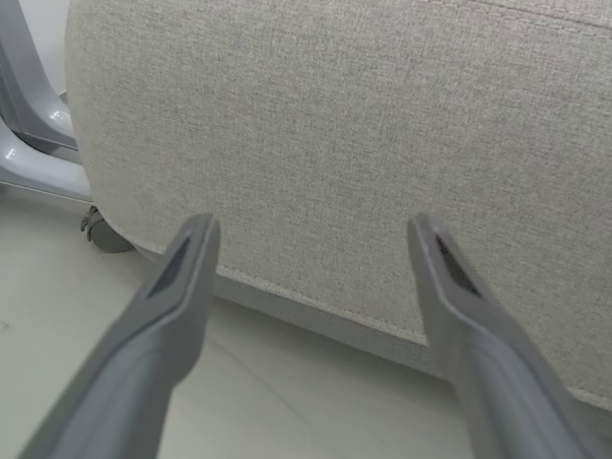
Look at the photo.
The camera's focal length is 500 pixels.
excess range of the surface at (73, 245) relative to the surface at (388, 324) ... 22 cm
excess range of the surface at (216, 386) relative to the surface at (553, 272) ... 19 cm
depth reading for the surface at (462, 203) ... 25 cm
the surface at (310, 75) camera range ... 25 cm
